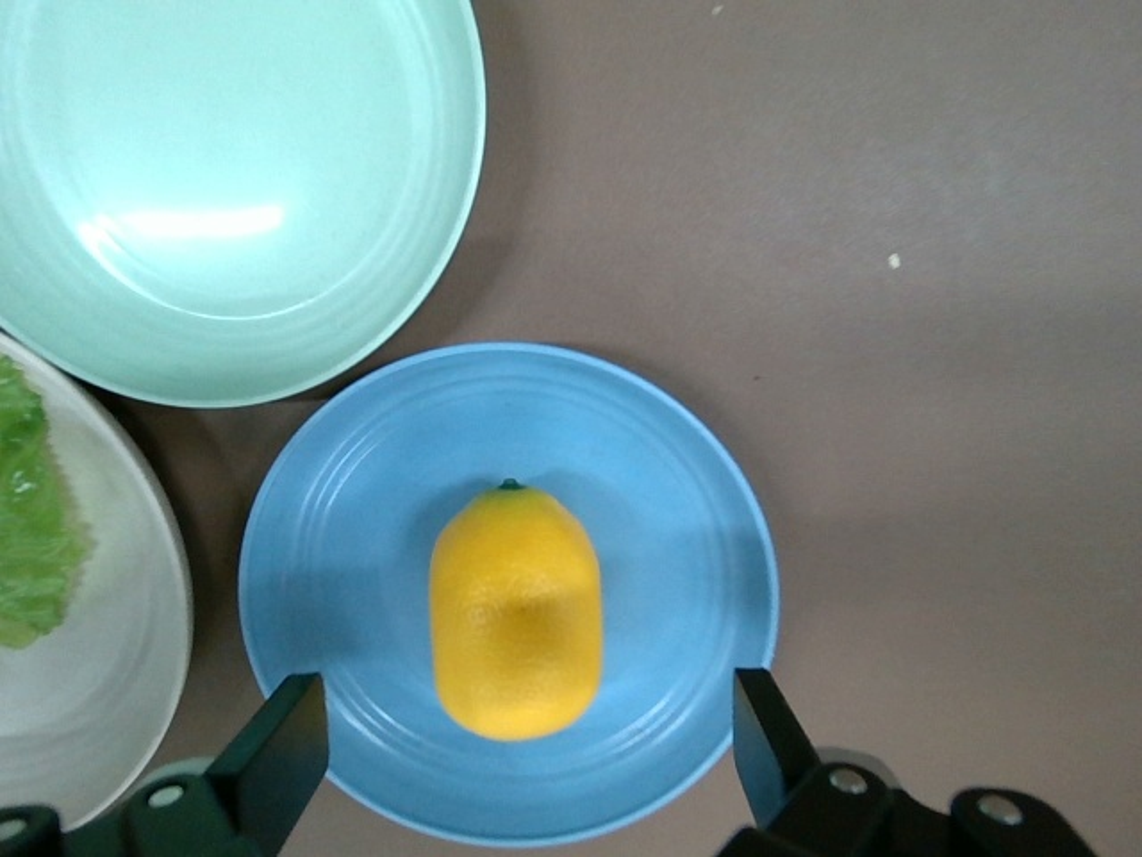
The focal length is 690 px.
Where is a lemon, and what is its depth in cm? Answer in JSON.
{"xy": [513, 581], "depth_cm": 21.0}
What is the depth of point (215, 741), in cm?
28.9
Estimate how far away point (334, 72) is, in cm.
22.9
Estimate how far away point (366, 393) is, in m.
0.233
